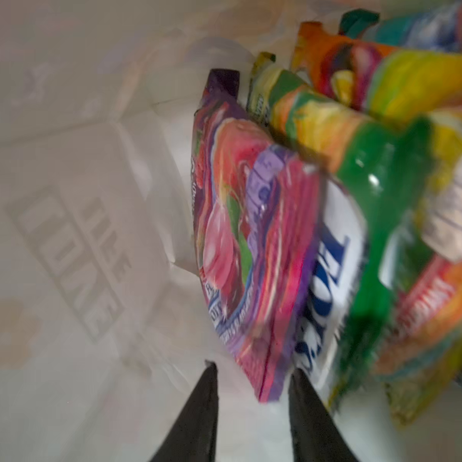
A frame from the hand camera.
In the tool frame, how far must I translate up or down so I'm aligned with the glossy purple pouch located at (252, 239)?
4.0 centimeters up

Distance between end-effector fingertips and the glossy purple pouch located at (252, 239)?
~4.8 centimeters

